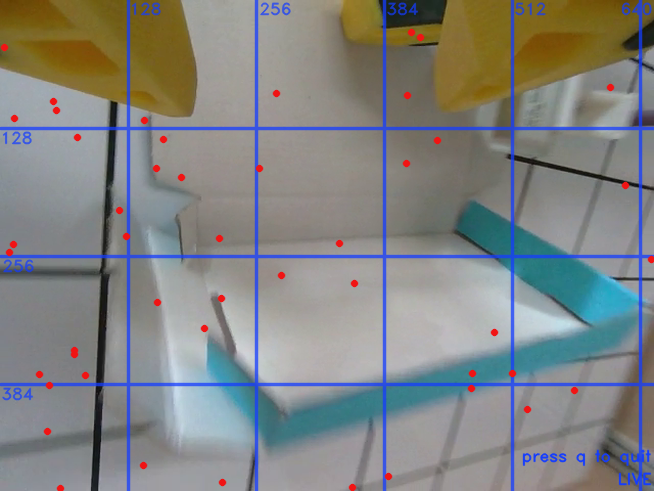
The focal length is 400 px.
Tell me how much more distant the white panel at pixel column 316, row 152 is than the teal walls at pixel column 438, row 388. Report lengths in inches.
Approximately 3.4 inches
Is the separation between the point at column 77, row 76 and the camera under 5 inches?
Yes
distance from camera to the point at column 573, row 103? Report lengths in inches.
Approximately 6.5 inches
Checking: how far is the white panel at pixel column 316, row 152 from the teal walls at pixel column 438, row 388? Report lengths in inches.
Approximately 5.8 inches
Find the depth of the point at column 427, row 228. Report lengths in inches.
Approximately 11.6 inches
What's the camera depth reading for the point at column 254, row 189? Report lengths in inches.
Approximately 9.0 inches
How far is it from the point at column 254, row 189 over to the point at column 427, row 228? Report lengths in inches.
Approximately 5.3 inches
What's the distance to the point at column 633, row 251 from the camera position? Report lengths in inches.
Approximately 17.2 inches
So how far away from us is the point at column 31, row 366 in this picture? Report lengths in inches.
Approximately 8.0 inches
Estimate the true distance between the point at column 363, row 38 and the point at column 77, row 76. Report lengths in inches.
Approximately 7.1 inches
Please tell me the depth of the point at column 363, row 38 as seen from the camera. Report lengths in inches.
Approximately 8.5 inches
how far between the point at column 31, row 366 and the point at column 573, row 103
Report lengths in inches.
Approximately 11.2 inches
